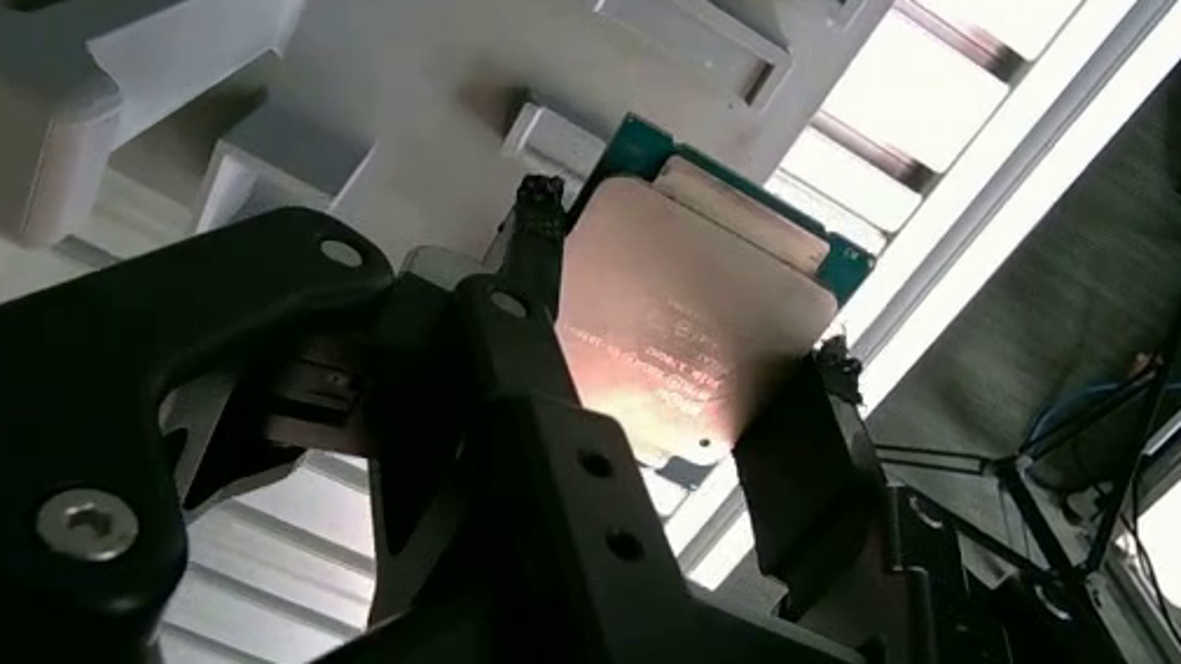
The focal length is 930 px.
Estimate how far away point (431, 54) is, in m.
0.26
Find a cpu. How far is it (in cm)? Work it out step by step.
Location: (677, 351)
Endpoints: (563, 242), (784, 374)
Span in the image = sqrt((784 - 563)^2 + (374 - 242)^2) = 257 px
Actual span ≈ 4.2 cm
Depth = focal length * actual span / span in the image = 930 * 4.2 / 257 = 15.2 cm
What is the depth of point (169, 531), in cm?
6.6
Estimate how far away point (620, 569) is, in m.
0.08
